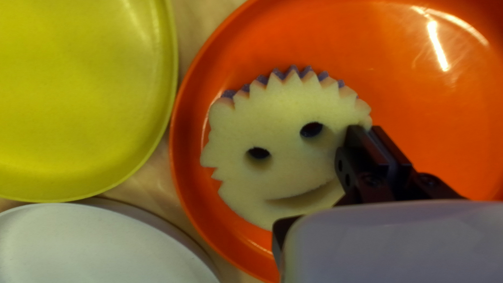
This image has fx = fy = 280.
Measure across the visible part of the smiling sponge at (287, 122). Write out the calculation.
Physical size: about 10.4 cm
Opposite edges: (247, 220), (310, 68)
Size in the image = sqrt((310 - 247)^2 + (220 - 68)^2) = 165 px
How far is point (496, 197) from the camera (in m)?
0.209
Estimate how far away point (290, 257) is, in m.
0.071
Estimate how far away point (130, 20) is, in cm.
17.4
